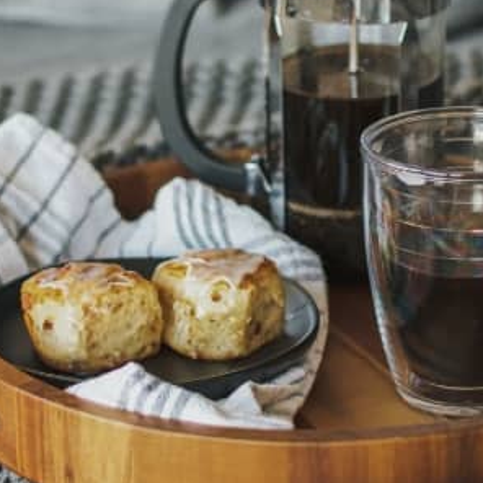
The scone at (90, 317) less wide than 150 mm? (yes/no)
Yes.
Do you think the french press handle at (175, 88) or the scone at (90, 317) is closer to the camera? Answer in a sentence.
It looks like the scone is nearer.
